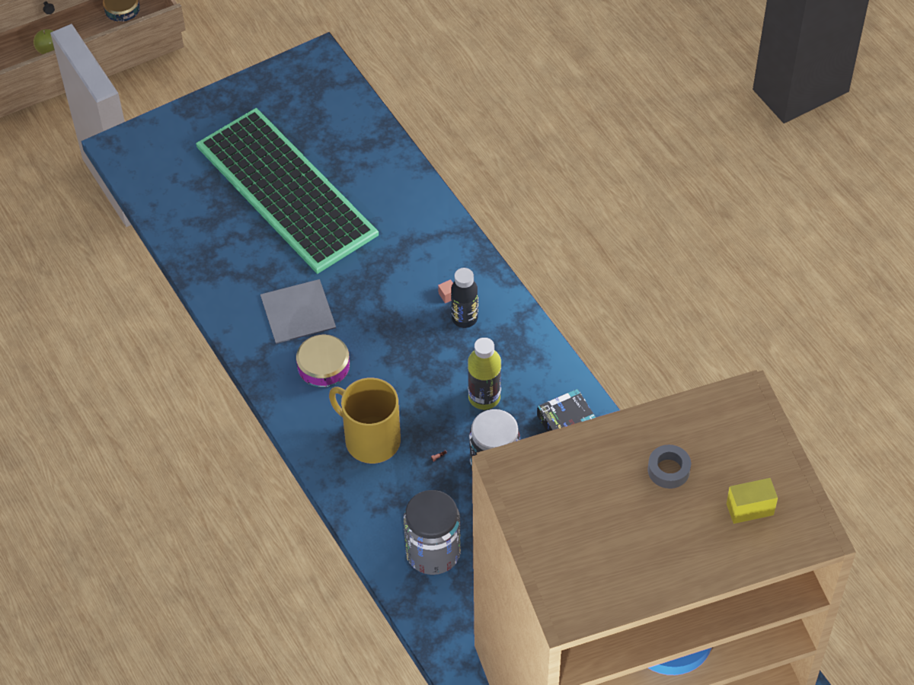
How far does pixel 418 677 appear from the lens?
13.279ft

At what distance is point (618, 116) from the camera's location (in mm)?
4867

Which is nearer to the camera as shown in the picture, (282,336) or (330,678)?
(282,336)

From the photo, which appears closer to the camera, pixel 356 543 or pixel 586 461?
pixel 586 461

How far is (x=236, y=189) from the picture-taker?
139.63 inches

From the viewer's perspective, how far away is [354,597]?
4.150m

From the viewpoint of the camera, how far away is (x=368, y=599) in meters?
4.146

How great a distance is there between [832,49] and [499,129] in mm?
796

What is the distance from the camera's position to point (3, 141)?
4.845 metres

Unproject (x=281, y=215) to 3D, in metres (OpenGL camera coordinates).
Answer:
(-0.300, 0.218, -3.493)

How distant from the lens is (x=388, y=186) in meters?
3.546

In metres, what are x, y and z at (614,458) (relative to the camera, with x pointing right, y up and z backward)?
(0.200, -0.148, -2.598)

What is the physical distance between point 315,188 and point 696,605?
4.291 feet

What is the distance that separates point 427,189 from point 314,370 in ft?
1.433

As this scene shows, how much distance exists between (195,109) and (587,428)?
4.325ft

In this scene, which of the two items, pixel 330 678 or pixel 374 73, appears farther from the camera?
pixel 374 73

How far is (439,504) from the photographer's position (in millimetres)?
3042
